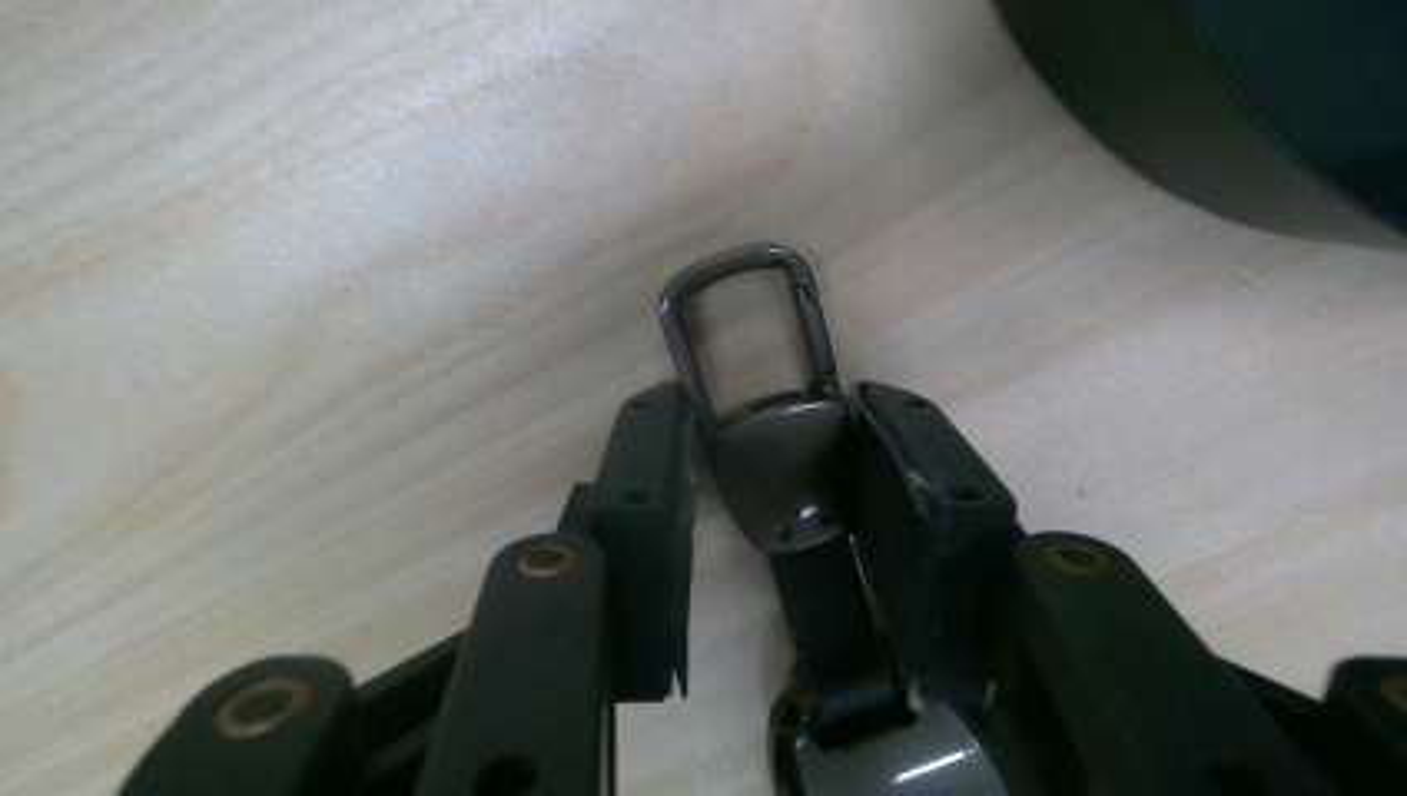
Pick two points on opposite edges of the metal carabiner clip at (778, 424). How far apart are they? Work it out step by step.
Real size: about 4.0 cm
Endpoints: (722, 253), (818, 543)
Size in pixels = sqrt((818 - 722)^2 + (543 - 253)^2) = 305 px
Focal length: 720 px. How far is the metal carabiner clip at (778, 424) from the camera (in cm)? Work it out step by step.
Depth = focal length * real size / size in pixels = 720 * 4.0 / 305 = 9.4 cm
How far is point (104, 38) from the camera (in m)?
0.086
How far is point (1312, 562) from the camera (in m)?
0.120
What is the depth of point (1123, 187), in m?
0.098
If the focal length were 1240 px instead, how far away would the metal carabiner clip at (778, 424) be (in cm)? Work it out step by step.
Depth = focal length * real size / size in pixels = 1240 * 4.0 / 305 = 16.3 cm
